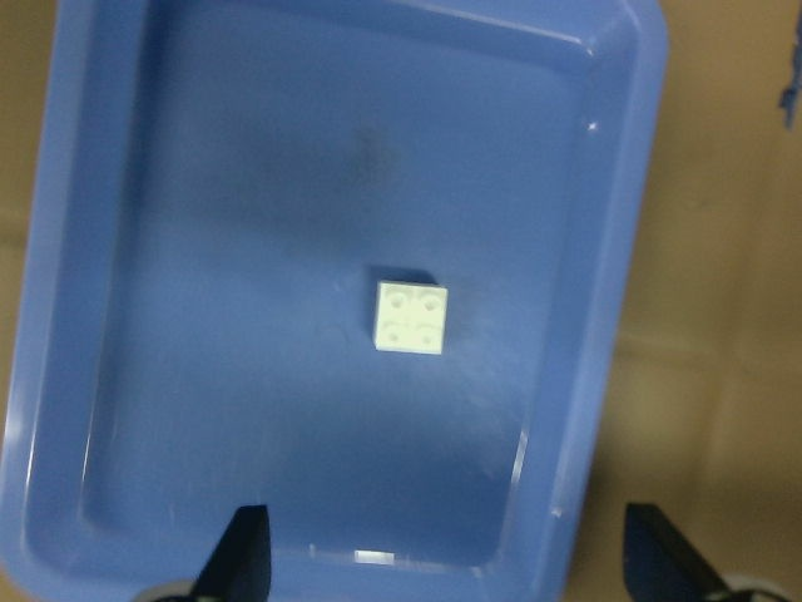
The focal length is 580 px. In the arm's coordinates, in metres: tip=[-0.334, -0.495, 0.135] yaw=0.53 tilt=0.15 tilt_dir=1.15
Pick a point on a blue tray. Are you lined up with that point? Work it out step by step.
Blue tray: pixel (252, 162)
Where the gripper would land: (397, 409)
Error right in the image ≈ -0.069 m
Error up in the image ≈ 0.125 m
Image right, in the arm's axes = (cos(yaw), sin(yaw)) = (cos(0.53), sin(0.53)) = (0.863, 0.506)
Image up, in the arm's axes = (-sin(yaw), cos(yaw)) = (-0.506, 0.863)
Move = error right × image right + error up × image up = -0.069 × (0.863, 0.506) + 0.125 × (-0.506, 0.863) = (-0.123, 0.073) m
Target = tip + move = (-0.334, -0.495) + (-0.123, 0.073) = (-0.457, -0.422) m
Length of the move = √((-0.123)² + 0.073²) = 0.143 m
Lined up (within 0.02 m)? 0.143 ≥ 0.02, so no
